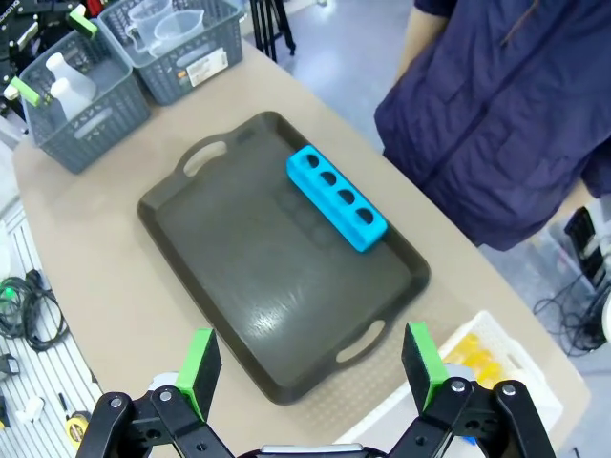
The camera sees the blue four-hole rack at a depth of 48.2 centimetres.
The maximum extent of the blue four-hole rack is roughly 17.3 centimetres.
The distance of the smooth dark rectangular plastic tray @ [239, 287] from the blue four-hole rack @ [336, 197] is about 18.9 centimetres.
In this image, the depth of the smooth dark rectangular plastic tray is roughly 49.0 centimetres.
